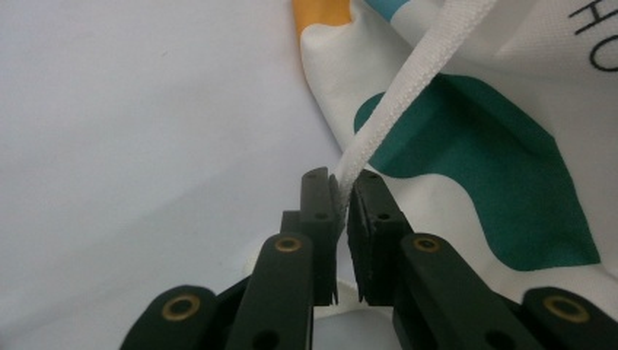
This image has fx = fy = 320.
Prompt: I'd like the distance from the camera to point (83, 269). Use inches. Tell me briefly.
Response: I'd say 5.0 inches.

Prompt: Could you tell me how far apart point (194, 25) and point (85, 51) really are? Use inches. Tell me briefly.
Response: About 2.6 inches, straight-line.

Prompt: What's the camera's distance to point (306, 312)? Use inches. Tell me briefly.
Response: Close to 2.1 inches.

Prompt: Which has the larger distance to the camera, point (293, 231) or point (194, 25)? Tell me briefly.
Response: Point (194, 25) is deeper.

